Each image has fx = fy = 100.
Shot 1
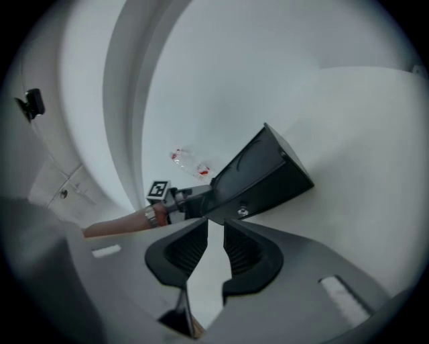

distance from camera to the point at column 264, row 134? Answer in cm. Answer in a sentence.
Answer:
The point at column 264, row 134 appears at a camera distance of 19.3 cm.
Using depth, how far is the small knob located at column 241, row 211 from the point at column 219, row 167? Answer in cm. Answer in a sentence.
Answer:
The small knob located at column 241, row 211 and the point at column 219, row 167 sit about 40.7 cm from each other.
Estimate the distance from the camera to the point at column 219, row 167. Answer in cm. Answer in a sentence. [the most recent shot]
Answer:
Looking through the camera, the point at column 219, row 167 is about 57.2 cm away.
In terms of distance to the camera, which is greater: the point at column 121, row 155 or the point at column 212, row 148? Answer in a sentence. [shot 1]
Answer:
Looking at the point at column 121, row 155 and the point at column 212, row 148, the one further back is the point at column 121, row 155.
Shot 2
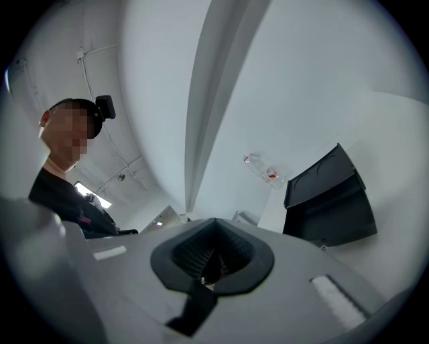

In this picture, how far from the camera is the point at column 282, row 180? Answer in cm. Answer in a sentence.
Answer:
Along the camera's viewing axis, the point at column 282, row 180 is 56.8 cm out.
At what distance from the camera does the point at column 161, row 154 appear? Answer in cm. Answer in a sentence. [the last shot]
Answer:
Seen from the camera, the point at column 161, row 154 lies at a depth of 112.9 cm.
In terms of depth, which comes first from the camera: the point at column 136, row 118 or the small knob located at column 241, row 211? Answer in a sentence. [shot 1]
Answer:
Looking at the point at column 136, row 118 and the small knob located at column 241, row 211, what sits nearer the lens is the small knob located at column 241, row 211.
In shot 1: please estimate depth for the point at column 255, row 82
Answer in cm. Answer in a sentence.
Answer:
The point at column 255, row 82 appears at a camera distance of 27.6 cm.
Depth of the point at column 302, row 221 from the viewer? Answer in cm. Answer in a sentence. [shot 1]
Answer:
The distance between the lens and the point at column 302, row 221 is 12.1 cm.
